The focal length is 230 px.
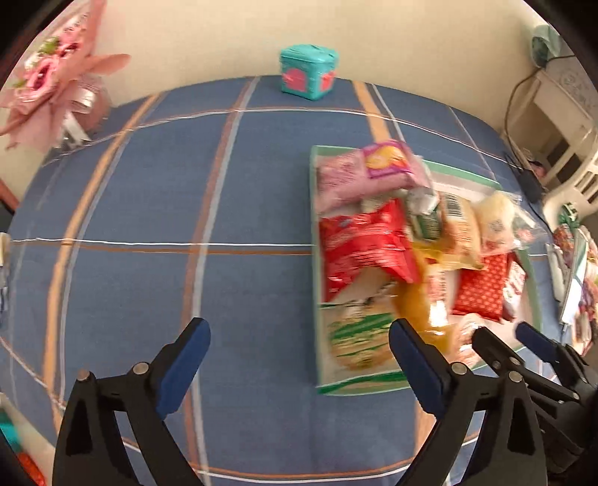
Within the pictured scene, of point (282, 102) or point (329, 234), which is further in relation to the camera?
point (282, 102)

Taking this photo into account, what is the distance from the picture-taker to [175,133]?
0.882 ft

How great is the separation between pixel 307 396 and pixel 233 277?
4.69 inches

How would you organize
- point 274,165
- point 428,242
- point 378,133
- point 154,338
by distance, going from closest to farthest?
point 154,338, point 428,242, point 274,165, point 378,133

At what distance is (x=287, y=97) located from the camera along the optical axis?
312 millimetres

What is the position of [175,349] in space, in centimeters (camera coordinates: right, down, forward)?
(-4.8, 3.6, 7.6)

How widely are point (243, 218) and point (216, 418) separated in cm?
18.5

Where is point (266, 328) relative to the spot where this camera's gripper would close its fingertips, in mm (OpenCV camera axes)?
(-25, 23, 50)

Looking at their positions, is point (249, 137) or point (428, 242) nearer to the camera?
point (428, 242)

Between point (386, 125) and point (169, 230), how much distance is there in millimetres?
329

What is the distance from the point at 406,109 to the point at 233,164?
1.081 feet

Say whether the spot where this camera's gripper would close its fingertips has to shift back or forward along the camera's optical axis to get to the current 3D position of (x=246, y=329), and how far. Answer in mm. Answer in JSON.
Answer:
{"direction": "forward", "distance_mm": 49}

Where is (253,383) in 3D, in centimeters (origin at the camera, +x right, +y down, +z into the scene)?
(-3.6, 10.1, 16.2)

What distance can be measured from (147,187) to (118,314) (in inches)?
6.14

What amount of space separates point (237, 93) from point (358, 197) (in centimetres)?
30.3

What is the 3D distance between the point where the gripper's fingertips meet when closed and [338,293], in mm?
58

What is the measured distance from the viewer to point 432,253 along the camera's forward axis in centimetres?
16.3

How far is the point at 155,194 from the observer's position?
0.745 feet

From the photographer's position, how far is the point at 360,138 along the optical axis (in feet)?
0.894

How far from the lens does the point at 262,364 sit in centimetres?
16.9

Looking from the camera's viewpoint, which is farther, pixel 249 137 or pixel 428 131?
pixel 428 131

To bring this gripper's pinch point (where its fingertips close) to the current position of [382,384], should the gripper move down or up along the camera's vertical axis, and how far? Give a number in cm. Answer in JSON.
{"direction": "down", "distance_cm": 4.5}

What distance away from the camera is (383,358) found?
5.05 inches

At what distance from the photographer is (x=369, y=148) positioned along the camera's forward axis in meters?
0.193

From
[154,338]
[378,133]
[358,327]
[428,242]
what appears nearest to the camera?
[358,327]

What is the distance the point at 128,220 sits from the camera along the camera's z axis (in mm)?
213

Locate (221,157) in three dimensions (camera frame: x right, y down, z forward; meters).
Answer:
(-0.093, -0.120, 0.249)
